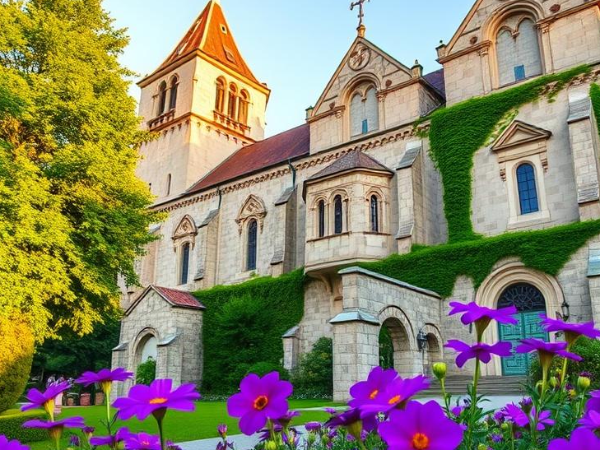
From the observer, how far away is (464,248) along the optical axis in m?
19.0

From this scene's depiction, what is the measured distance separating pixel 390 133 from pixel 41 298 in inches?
648

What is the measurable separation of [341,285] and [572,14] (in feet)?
49.3

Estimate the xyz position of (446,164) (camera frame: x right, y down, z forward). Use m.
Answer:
(6.44, -2.64, 21.43)

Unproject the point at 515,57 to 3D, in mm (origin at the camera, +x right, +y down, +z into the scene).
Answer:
(9530, -7418, 21329)

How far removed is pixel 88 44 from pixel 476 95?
615 inches

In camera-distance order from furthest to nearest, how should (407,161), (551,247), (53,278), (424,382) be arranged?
(407,161)
(551,247)
(53,278)
(424,382)

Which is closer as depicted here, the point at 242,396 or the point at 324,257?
the point at 242,396

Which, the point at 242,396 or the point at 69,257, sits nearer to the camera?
the point at 242,396

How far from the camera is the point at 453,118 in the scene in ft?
71.5

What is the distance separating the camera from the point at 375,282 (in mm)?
16068

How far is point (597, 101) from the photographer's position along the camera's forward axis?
1826 centimetres

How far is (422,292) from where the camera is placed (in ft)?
60.2

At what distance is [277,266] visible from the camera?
2548cm

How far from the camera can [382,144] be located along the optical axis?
23.9 meters

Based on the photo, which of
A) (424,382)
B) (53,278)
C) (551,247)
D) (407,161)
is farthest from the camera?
(407,161)

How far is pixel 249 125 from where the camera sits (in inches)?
1649

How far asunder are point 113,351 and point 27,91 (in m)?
16.3

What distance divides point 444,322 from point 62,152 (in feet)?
46.8

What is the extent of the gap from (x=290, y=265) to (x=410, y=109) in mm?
9855

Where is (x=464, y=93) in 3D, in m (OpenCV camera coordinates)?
(7.51, -6.00, 22.17)

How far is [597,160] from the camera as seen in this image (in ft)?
58.4
